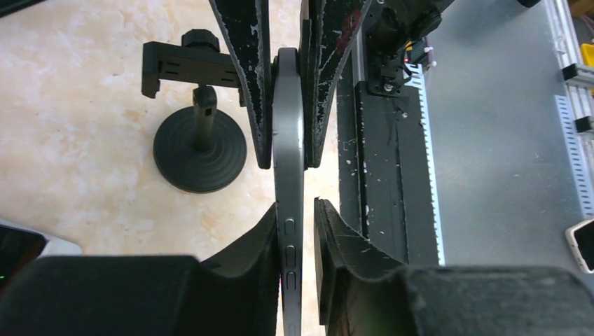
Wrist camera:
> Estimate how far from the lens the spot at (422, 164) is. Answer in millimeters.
From where the picture was taken, the spot at (422, 164) is about 484 mm away.
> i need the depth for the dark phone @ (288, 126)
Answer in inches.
Measured from the camera, the dark phone @ (288, 126) is 3.1 in away.
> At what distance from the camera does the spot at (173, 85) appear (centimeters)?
From the lens, the spot at (173, 85) is about 39.6 cm away.
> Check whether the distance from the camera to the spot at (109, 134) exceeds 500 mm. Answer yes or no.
no
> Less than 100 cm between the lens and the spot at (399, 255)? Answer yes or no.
yes
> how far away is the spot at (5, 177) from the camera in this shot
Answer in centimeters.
The spot at (5, 177) has a depth from the camera of 31.5 cm.
